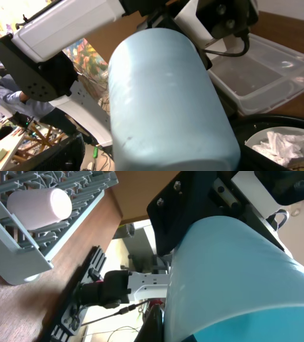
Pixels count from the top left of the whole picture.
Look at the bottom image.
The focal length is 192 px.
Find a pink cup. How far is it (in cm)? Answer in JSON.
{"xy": [40, 204], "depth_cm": 33.1}
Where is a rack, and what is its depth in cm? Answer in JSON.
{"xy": [14, 267], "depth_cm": 33.4}
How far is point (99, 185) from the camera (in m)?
0.65
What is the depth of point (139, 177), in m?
0.85
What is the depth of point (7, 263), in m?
0.33
